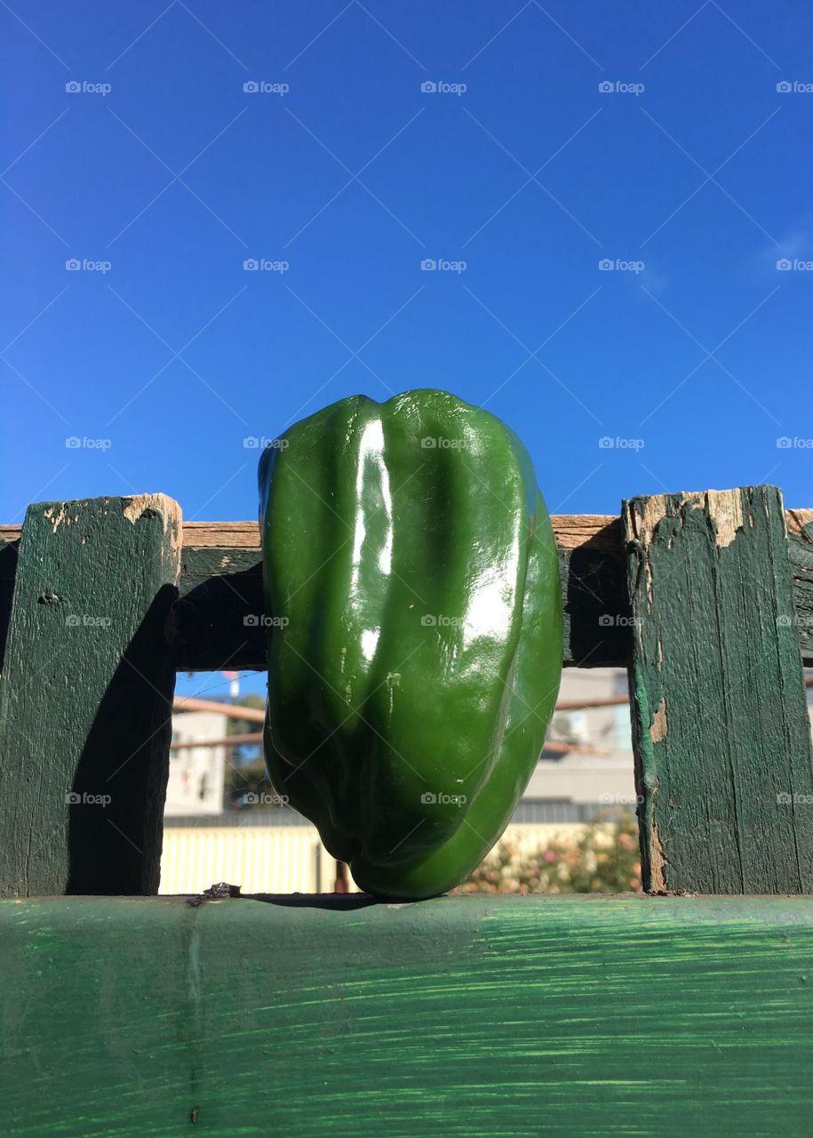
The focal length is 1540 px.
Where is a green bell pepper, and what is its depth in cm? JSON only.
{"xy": [406, 632], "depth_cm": 38.5}
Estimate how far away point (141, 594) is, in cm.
40.1
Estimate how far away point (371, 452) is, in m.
0.392
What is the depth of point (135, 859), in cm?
39.5
